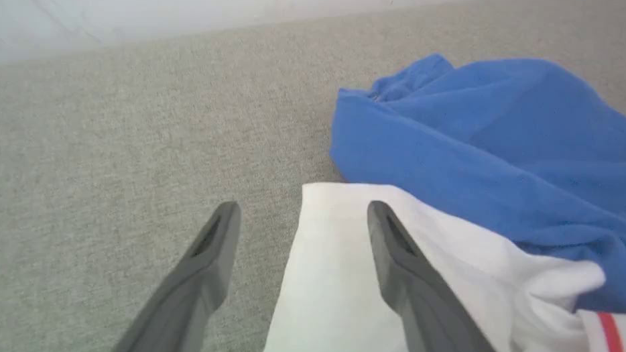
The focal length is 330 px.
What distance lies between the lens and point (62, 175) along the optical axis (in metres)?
0.166

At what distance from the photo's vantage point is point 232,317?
136 mm

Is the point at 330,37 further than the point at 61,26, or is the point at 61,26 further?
the point at 61,26

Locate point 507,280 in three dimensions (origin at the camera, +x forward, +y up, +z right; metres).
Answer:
(0.125, -0.040, 0.073)

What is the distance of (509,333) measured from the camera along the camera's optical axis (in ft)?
0.375

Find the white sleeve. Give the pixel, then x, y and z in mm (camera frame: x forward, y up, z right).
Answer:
(331,306), at (133, -51, 7)

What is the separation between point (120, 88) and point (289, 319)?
17.7 centimetres

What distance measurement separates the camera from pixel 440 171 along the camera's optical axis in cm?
14.4

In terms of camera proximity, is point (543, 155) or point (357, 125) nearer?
point (357, 125)

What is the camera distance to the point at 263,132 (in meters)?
0.191

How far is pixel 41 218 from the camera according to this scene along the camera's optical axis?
6.00 inches

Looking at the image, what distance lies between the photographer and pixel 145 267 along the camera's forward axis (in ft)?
0.471

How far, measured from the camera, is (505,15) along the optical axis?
0.307 m

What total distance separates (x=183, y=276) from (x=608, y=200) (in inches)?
7.97

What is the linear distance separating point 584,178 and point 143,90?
25.8cm

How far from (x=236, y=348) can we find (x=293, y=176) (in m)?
0.082

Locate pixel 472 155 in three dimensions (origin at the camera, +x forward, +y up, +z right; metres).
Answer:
(0.140, 0.009, 0.068)

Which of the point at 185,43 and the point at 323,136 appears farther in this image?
the point at 185,43
